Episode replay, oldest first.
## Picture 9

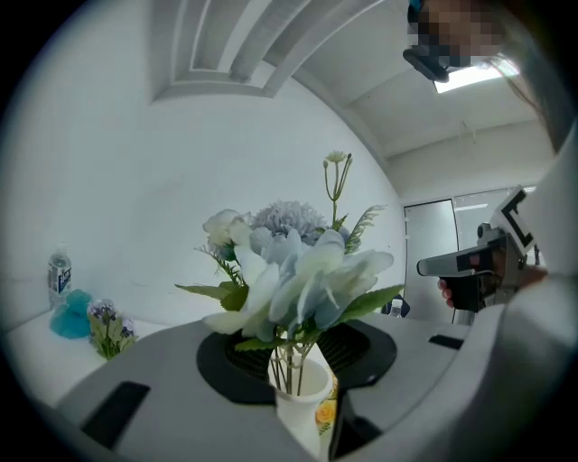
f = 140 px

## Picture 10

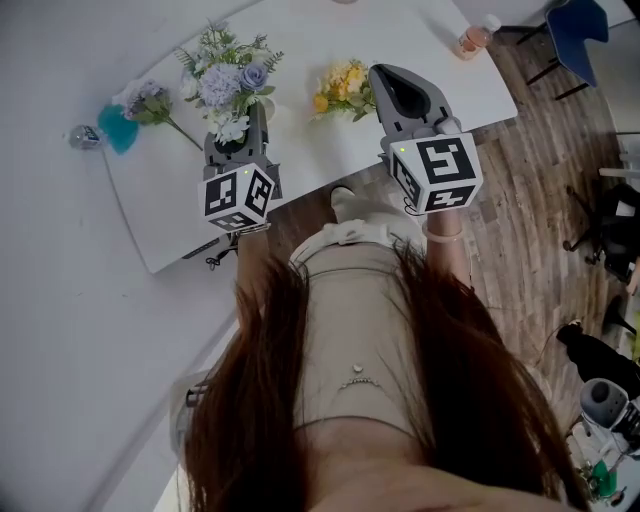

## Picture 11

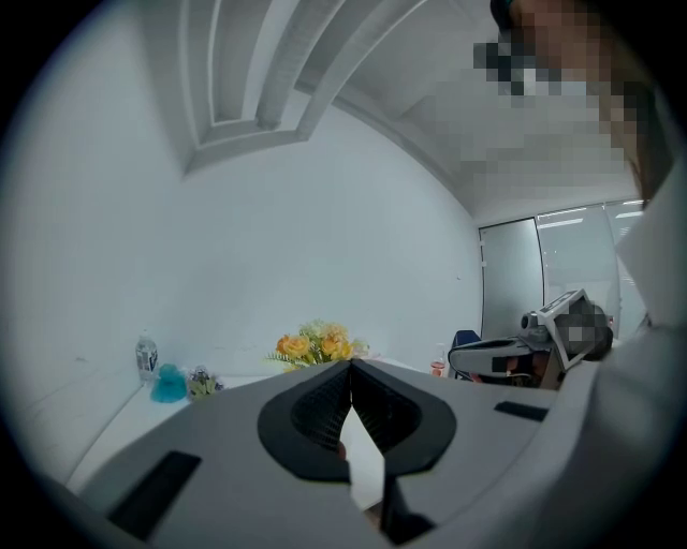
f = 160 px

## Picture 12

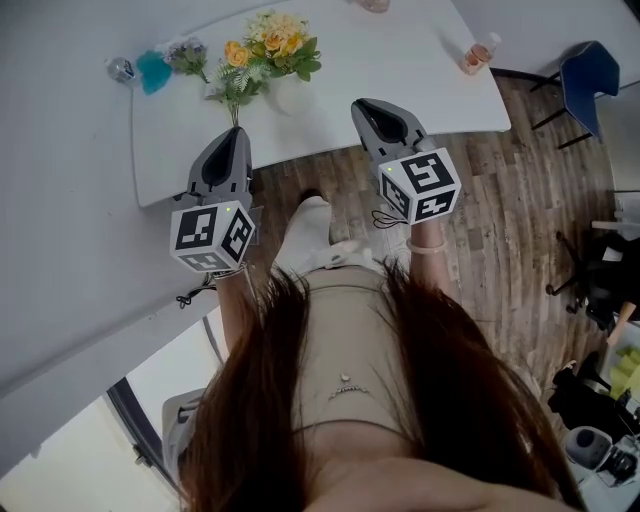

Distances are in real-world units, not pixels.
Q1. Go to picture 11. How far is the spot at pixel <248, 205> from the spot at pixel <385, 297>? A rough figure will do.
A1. Around 90 cm.

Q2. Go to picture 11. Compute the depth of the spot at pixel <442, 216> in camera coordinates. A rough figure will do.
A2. It's 153 cm away.

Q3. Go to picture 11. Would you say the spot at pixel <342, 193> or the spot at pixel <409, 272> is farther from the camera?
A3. The spot at pixel <409, 272> is more distant.

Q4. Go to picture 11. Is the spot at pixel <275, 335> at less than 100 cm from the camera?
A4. yes

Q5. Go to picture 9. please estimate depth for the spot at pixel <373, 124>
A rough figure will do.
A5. Around 184 cm.

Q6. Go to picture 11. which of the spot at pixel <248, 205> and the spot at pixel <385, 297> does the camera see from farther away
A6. The spot at pixel <385, 297> is farther.

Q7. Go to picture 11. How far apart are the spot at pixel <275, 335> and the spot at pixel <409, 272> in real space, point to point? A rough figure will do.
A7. They're about 95 cm apart.

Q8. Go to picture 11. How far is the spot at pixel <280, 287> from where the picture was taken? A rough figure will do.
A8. I'd estimate 68 cm.

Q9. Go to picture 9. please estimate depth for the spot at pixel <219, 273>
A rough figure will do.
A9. That's 45 cm.

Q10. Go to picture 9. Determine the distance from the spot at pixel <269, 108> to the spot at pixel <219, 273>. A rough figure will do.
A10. Estimated: 92 cm.

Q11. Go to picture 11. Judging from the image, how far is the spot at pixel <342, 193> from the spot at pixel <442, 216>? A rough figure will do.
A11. 125 cm

